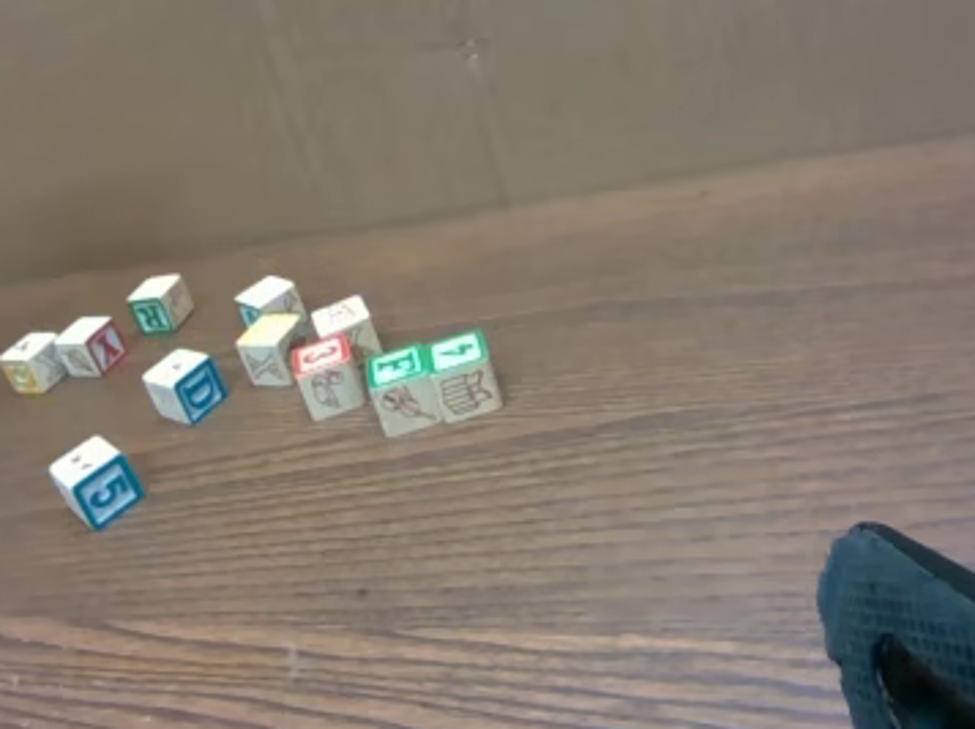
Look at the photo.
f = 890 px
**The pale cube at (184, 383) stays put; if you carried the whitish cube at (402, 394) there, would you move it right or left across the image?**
left

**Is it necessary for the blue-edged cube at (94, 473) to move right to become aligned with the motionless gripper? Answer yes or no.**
Yes.

